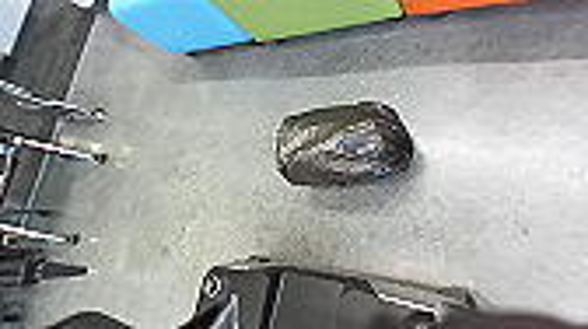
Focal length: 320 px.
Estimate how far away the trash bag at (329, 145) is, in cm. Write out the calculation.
Physical span ≈ 33.8 cm
Opposite edges: (278, 152), (407, 136)
Span in pixels = sqrt((407 - 278)^2 + (152 - 136)^2) = 130 px
Depth = focal length * physical span / span in pixels = 320 * 33.8 / 130 = 83.2 cm
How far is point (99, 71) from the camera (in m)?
2.383
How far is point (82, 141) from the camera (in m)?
2.217
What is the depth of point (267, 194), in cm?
117.7
